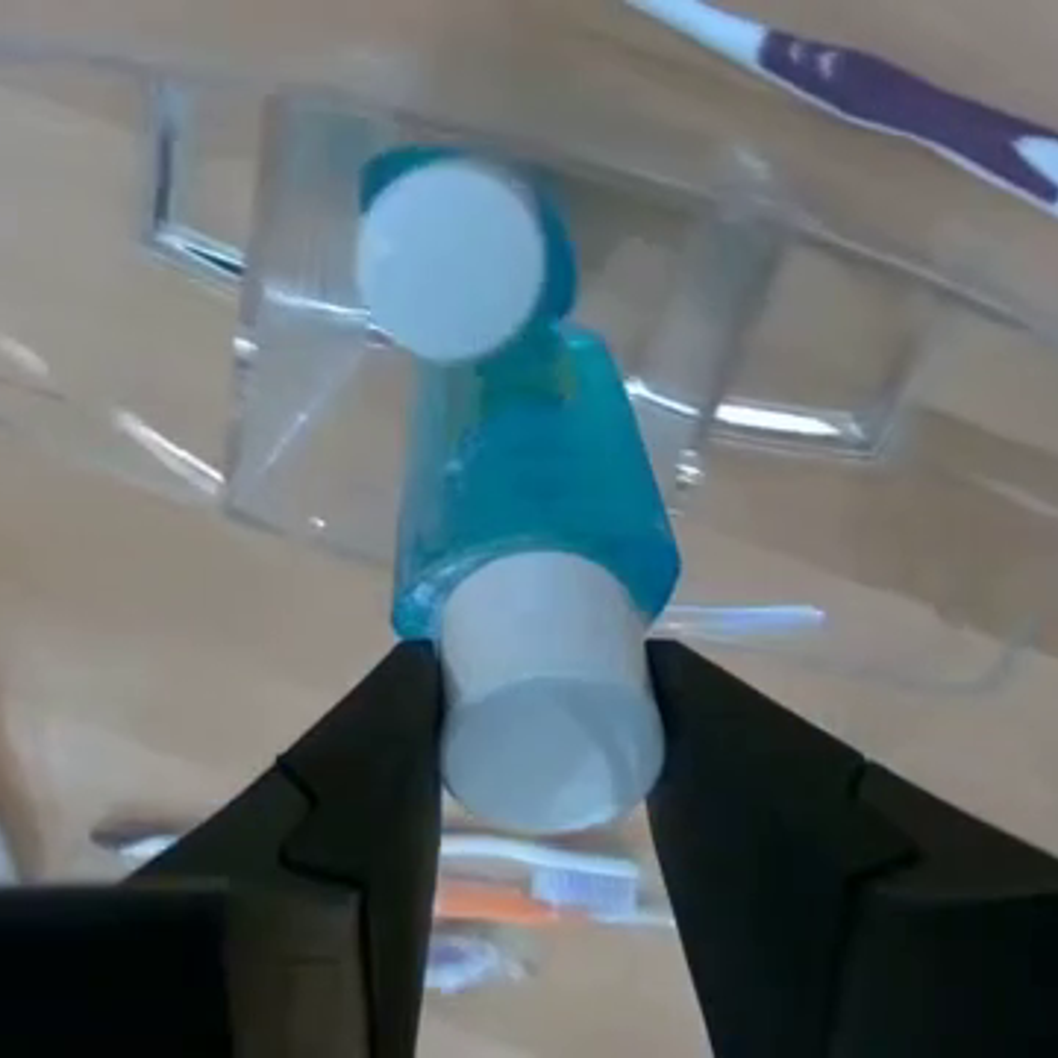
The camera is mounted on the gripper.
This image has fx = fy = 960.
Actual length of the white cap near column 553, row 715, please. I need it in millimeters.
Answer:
28 mm
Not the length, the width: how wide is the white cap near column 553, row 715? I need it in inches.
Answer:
0.7 in
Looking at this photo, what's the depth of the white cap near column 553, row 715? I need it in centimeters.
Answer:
8.9 cm
